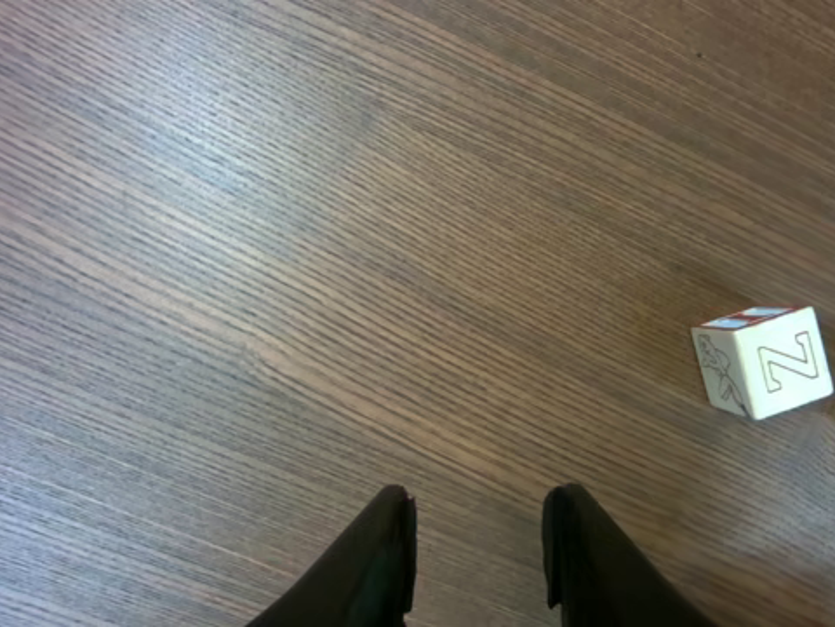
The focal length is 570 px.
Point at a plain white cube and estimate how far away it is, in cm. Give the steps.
Pixel: (759, 347)
Endpoints: (703, 378), (822, 345)
Span in pixels = √((822 − 703)² + (378 − 345)²) = 123 px
True span ≈ 4.0 cm
Distance = focal length × true span ÷ span in pixels = 570 × 4.0 ÷ 123 = 18.5 cm
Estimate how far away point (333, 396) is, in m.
0.192
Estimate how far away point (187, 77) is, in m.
0.185
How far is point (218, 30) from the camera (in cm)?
18.6
